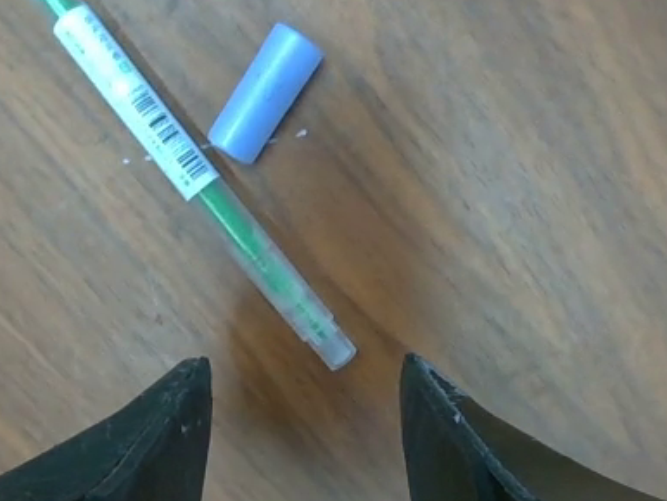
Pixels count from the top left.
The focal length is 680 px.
The distance between the lens and the purple cap at pixel [263, 90] is 0.152 meters.
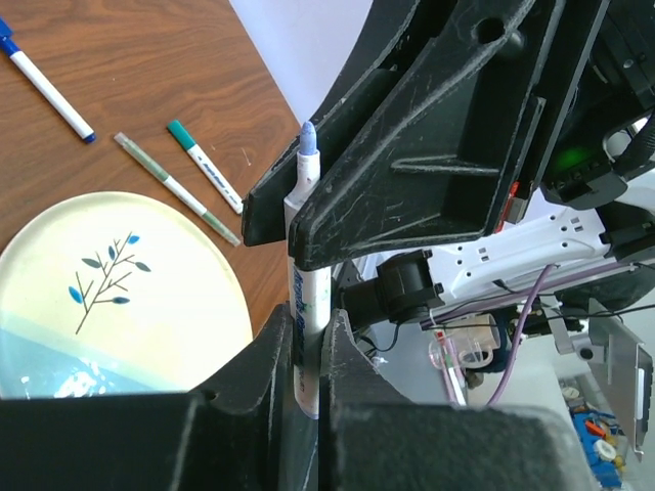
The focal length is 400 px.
The distance between the lens and the white pen at pixel [304, 298] is 0.120 meters.
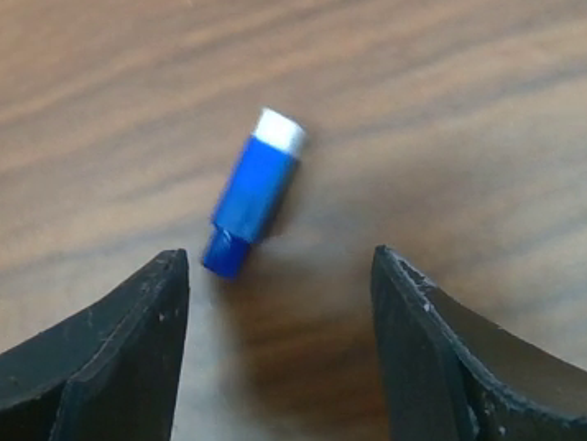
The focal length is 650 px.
The distance between the lens and the spot at pixel [91, 60] is 0.173 meters.
